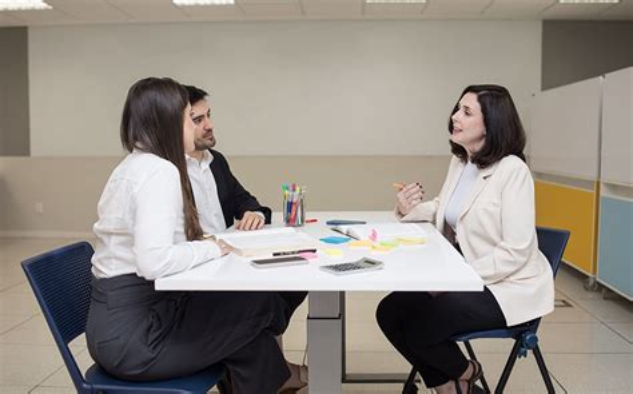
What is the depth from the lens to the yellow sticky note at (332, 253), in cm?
190.6
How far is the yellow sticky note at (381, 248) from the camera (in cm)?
198.9
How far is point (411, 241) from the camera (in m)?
2.121
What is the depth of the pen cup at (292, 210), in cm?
260.2
